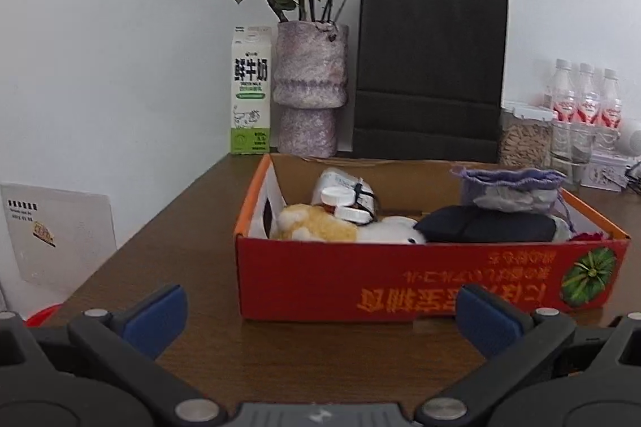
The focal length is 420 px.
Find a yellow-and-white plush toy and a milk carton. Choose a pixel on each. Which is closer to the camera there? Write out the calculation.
Yellow-and-white plush toy: at (326, 227), depth ≈ 33.9 cm
Milk carton: at (251, 91), depth ≈ 74.2 cm
Depths: 33.9 < 74.2
Closer: yellow-and-white plush toy
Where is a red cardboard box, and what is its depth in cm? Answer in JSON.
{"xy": [405, 280], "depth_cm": 29.5}
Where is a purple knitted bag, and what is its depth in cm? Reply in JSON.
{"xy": [507, 190], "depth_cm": 35.3}
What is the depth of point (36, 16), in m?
0.829
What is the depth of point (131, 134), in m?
0.897
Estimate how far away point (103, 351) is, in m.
0.073
